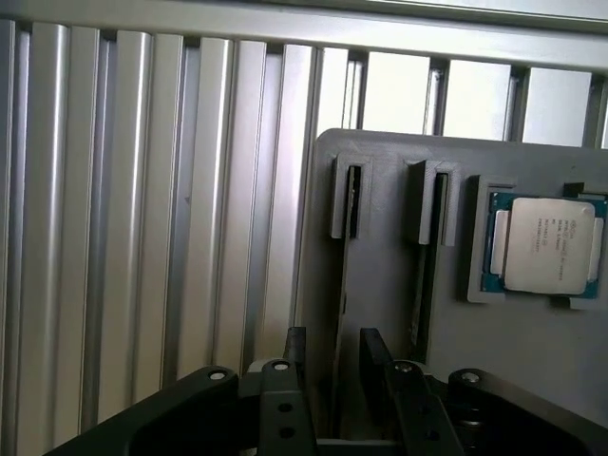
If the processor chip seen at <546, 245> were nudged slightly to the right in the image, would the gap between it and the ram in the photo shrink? no
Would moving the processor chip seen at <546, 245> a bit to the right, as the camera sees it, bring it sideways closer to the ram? no
